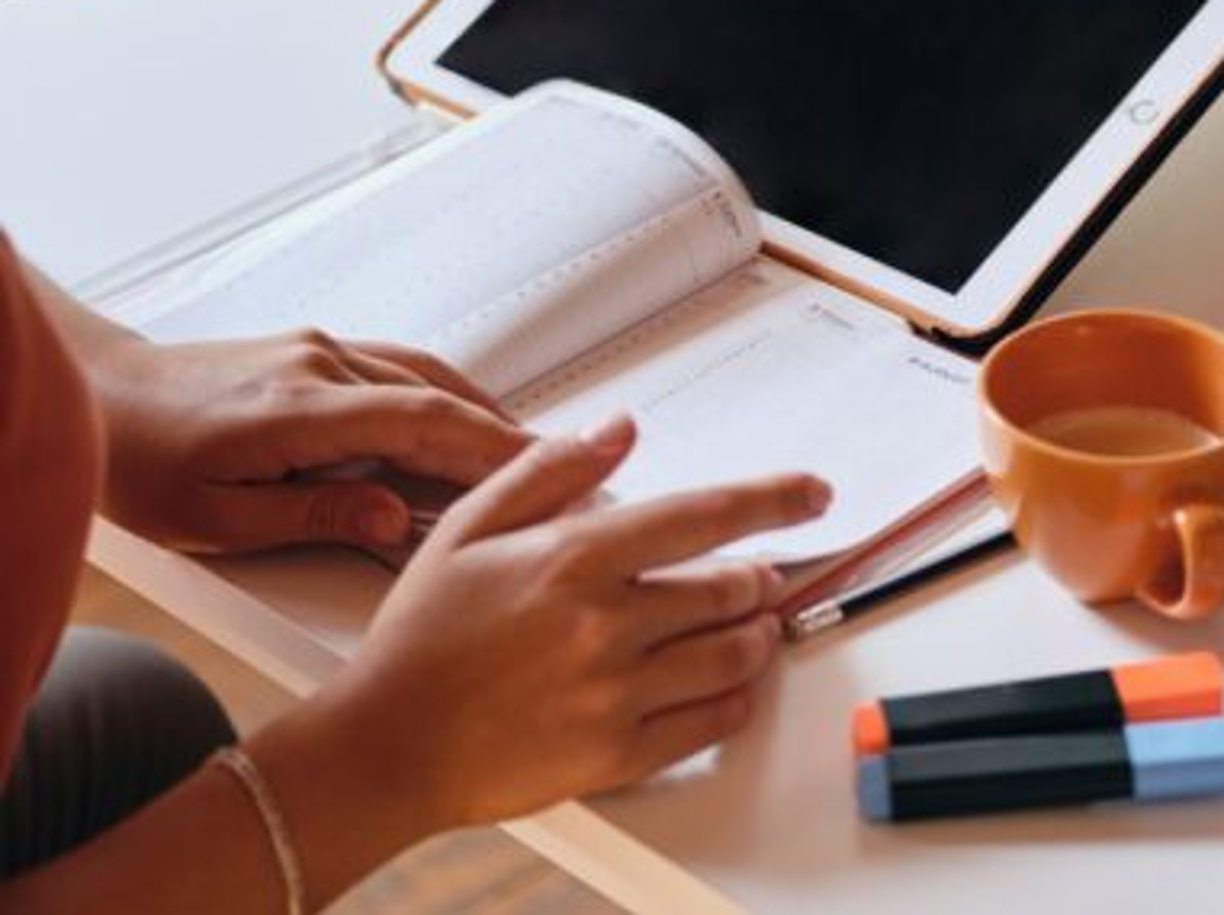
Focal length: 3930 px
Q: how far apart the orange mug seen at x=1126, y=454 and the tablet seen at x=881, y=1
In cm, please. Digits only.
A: 25.1
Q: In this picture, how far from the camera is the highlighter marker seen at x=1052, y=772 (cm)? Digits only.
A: 103.5
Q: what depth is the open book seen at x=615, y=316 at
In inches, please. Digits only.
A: 47.6
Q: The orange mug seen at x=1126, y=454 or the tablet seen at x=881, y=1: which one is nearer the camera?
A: orange mug
